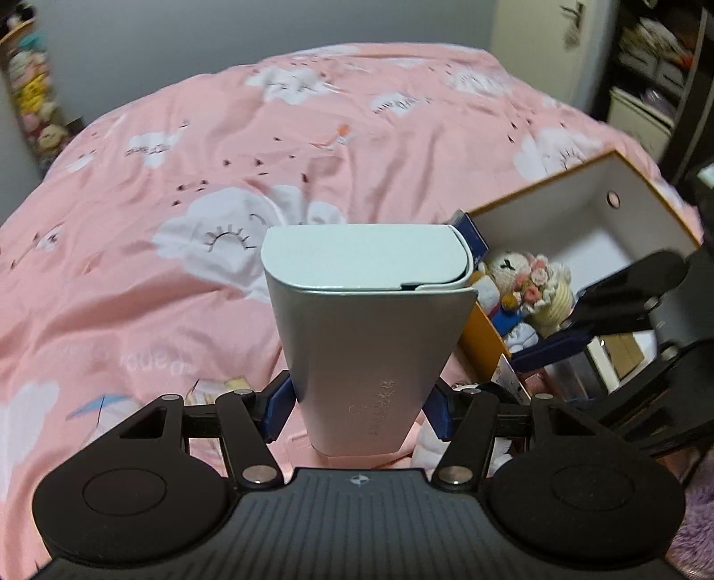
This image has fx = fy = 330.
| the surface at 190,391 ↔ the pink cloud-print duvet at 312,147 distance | 39.1 centimeters |
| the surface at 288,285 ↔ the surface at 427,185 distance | 37.9 centimeters |
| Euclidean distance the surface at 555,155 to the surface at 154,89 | 194.3 centimeters |
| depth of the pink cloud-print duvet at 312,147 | 47.7 centimeters |
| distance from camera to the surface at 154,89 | 131.8 centimeters |
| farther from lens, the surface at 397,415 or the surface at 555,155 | the surface at 555,155 |
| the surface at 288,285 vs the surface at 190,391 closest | the surface at 288,285 |
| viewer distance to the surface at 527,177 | 44.4 centimeters |
